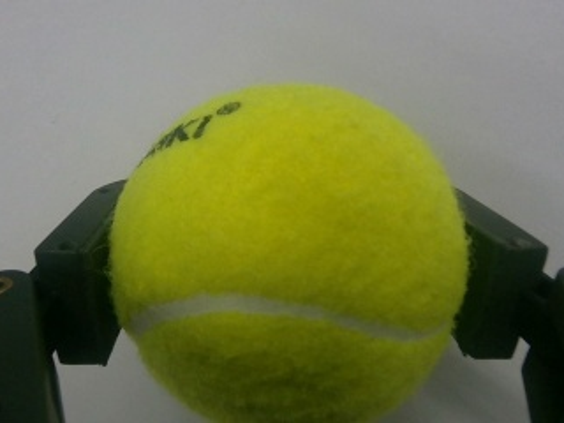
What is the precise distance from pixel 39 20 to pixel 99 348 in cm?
18.3

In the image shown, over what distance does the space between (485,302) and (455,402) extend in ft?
0.142

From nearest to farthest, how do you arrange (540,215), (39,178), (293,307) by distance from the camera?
(293,307)
(540,215)
(39,178)

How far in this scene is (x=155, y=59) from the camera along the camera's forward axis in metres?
0.159

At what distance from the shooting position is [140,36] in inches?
6.50

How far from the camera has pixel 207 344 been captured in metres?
0.058

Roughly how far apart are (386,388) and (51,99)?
0.563 ft

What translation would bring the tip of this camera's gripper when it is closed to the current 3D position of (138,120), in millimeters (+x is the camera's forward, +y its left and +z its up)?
(37, 56, 43)

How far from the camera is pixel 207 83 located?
151 mm

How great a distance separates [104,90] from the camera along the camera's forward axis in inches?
6.19

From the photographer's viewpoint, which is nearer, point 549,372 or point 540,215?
point 549,372

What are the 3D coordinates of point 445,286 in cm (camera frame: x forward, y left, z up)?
(6.5, -2.6, -1.2)

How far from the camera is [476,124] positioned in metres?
0.129

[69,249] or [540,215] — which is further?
[540,215]

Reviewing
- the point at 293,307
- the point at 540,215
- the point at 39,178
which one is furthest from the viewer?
the point at 39,178

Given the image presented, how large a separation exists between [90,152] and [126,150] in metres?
0.016

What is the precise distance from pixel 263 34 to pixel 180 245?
124mm

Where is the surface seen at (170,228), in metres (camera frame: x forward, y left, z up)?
(0.059, 0.018, -0.003)

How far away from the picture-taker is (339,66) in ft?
0.474

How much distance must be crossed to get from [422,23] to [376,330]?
127mm

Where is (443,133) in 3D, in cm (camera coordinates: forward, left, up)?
(13.0, -5.2, 2.6)

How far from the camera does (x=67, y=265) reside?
6.6 cm

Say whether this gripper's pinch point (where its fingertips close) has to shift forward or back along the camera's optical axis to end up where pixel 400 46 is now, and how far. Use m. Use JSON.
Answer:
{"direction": "forward", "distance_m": 0.031}

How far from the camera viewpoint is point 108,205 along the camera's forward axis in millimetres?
85

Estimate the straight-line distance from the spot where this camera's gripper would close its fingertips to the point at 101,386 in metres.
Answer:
0.074

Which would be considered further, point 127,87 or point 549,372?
point 127,87

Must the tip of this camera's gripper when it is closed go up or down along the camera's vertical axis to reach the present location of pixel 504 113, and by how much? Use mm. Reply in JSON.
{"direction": "up", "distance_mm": 38}
